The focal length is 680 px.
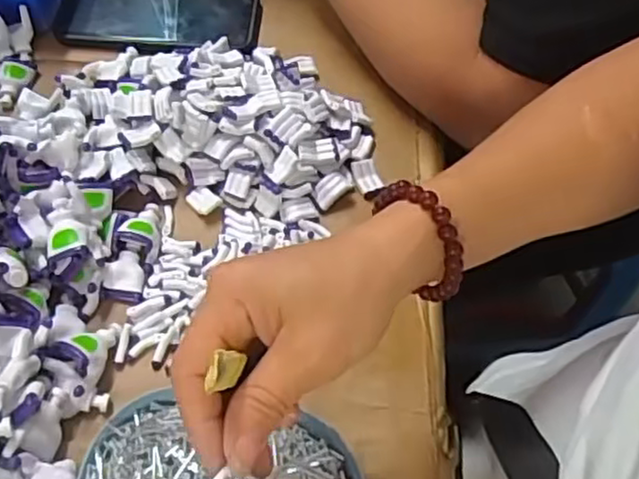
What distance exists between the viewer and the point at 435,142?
1.694 feet

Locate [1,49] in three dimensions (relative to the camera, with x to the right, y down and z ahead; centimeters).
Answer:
(-25.9, -15.4, 51.7)

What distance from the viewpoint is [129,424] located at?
0.360 m

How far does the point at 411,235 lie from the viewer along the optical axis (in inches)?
11.34

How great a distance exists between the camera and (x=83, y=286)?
415 millimetres

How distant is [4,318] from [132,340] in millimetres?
76

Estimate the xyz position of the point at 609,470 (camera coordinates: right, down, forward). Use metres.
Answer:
(0.099, 0.078, 0.261)

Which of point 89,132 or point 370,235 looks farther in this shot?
point 89,132

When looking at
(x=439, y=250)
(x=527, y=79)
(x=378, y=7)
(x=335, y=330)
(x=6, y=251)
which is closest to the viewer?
(x=335, y=330)

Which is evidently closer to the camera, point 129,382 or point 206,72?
point 129,382

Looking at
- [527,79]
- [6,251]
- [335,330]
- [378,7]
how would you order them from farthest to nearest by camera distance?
1. [378,7]
2. [527,79]
3. [6,251]
4. [335,330]

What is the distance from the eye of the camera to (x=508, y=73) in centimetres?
44.5

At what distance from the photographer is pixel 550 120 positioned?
33.1 cm

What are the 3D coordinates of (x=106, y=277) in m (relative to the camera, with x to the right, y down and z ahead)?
(-0.134, 0.024, 0.422)

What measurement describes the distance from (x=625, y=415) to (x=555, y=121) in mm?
141

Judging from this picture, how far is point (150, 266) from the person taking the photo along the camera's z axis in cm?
43.3

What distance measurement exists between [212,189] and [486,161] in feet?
0.694

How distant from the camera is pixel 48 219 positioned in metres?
0.420

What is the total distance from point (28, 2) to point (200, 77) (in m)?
0.178

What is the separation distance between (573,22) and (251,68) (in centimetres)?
21.3

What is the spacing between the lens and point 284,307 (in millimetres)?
258

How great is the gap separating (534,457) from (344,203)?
19.9 cm

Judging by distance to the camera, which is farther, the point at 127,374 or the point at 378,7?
the point at 378,7
